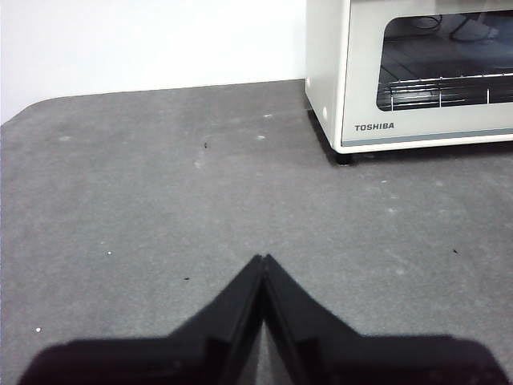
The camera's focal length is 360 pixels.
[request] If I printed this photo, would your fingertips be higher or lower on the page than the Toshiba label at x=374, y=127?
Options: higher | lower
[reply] lower
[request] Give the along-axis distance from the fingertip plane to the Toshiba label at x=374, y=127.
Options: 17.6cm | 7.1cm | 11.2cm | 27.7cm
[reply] 27.7cm
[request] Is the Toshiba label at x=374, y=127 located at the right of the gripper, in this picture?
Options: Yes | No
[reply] Yes
